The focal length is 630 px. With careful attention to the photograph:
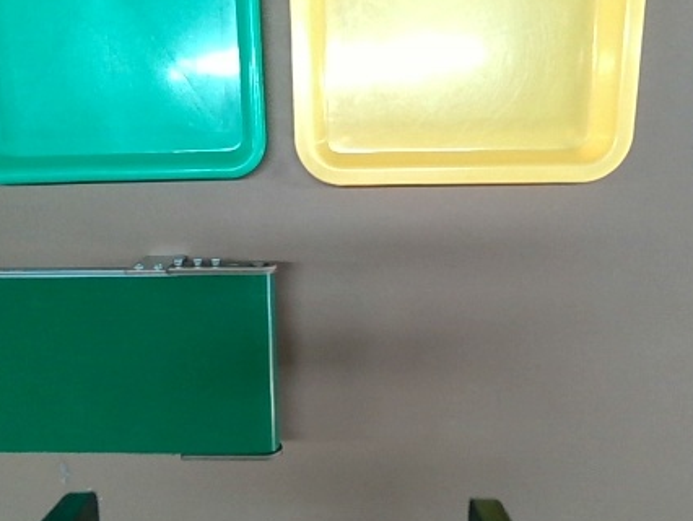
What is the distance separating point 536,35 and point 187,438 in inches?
16.85

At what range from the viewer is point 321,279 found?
549mm

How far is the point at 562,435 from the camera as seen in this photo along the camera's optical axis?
0.577 m

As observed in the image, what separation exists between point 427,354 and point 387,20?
282mm

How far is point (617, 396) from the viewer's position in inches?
22.40

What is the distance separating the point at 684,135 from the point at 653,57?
2.71 inches

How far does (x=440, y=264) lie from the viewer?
54.6cm

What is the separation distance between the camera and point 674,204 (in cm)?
53.5

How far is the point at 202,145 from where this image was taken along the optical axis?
1.729ft

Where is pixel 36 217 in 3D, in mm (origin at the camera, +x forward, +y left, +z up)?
(539, 269, 37)

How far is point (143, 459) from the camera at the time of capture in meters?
0.583

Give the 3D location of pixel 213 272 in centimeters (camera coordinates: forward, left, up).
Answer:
(47.7, 10.1, -0.9)

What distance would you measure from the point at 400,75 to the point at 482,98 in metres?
0.069

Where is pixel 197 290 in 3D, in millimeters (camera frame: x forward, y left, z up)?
(480, 114, -23)

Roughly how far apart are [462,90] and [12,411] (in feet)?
1.471

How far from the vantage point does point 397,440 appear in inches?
22.74

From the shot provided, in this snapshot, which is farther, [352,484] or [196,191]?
[352,484]

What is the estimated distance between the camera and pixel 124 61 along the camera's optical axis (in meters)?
0.514

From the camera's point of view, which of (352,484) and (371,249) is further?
(352,484)

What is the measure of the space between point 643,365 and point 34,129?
0.567 m
